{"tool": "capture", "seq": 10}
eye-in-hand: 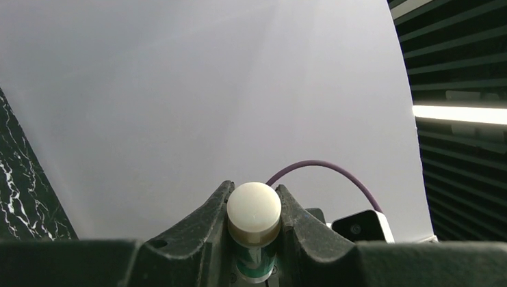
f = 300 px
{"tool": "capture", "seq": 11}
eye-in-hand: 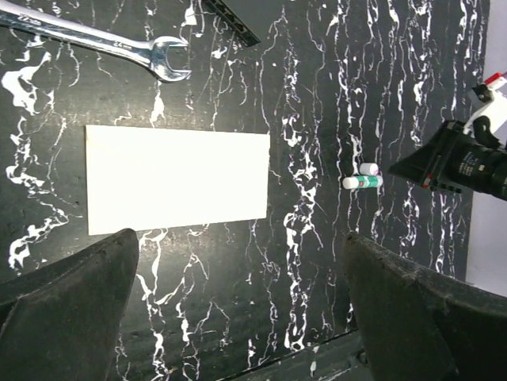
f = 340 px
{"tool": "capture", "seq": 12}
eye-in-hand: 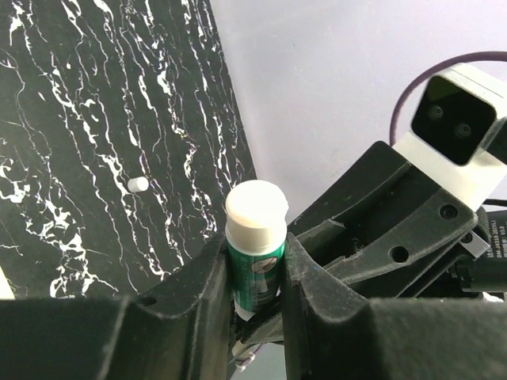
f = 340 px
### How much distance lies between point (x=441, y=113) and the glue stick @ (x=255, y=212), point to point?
My estimate is 14.0cm.

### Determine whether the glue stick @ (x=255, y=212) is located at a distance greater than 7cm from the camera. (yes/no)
Yes.

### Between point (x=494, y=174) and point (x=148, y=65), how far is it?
The distance is about 51.8cm.

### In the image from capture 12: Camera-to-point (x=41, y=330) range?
Roughly 3.2cm.

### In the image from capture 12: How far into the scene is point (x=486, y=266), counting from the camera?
The camera is 21.4cm from point (x=486, y=266).

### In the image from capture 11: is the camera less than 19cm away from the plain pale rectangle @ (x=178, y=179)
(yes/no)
No.

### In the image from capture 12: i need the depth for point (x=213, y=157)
Roughly 68.9cm.

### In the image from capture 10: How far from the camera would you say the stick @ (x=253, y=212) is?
The camera is 10.7cm from the stick @ (x=253, y=212).

